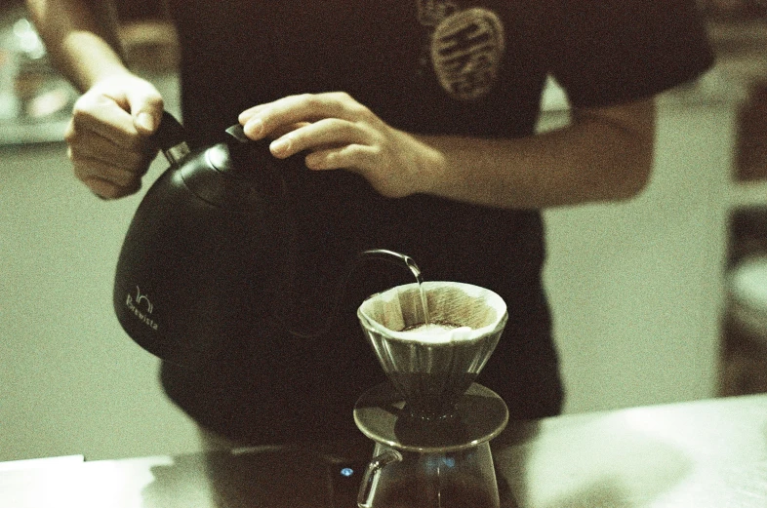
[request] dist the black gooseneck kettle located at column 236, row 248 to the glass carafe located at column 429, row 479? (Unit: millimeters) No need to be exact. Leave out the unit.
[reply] 233
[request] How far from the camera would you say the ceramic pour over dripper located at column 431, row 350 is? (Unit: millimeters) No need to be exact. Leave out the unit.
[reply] 895
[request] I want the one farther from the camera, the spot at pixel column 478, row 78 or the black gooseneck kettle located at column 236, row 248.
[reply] spot at pixel column 478, row 78
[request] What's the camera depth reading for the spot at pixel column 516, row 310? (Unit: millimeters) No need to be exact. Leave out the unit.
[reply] 1267
